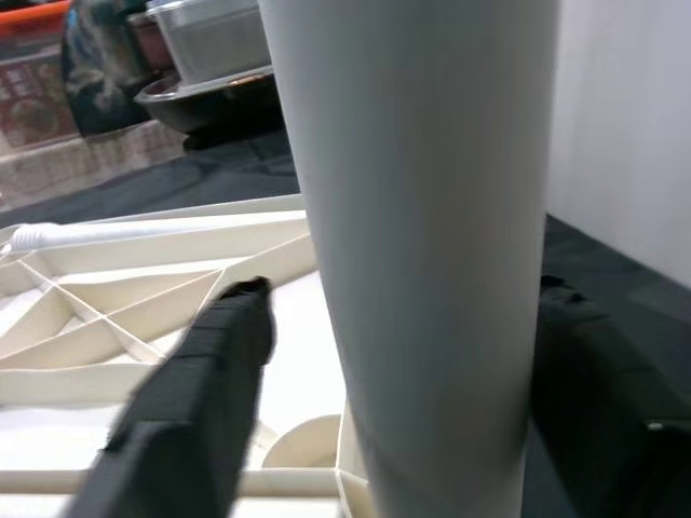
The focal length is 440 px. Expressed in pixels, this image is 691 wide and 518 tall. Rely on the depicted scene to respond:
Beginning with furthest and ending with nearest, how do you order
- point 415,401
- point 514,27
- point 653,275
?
point 653,275 → point 415,401 → point 514,27

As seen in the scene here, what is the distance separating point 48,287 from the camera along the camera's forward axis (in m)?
0.411

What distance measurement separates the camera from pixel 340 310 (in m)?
0.068

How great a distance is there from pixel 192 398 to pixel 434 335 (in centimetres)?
3.5

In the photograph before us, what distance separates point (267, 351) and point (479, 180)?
0.197 feet

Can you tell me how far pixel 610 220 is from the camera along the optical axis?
1.045ft

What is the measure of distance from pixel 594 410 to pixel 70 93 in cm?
113.4

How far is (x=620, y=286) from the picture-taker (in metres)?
0.287

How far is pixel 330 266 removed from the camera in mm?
66

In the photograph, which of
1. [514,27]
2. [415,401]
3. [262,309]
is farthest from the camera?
[262,309]

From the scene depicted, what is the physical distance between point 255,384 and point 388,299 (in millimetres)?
37

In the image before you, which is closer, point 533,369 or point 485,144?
point 485,144

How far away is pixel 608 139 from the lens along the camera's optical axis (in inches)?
12.05

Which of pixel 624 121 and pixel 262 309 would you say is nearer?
pixel 262 309

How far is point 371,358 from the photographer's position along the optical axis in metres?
0.069

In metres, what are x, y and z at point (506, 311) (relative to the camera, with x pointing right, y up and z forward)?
(0.025, -0.009, 0.064)

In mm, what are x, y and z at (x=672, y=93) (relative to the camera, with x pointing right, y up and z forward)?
(206, 98, 269)

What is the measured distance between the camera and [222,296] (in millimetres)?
97

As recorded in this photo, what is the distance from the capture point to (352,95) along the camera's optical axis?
0.051 metres

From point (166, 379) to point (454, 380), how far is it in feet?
0.141

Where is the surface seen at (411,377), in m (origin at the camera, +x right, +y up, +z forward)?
(0.011, -0.020, 0.068)

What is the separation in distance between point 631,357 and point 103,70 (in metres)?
1.117

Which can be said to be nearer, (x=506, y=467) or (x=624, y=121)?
(x=506, y=467)
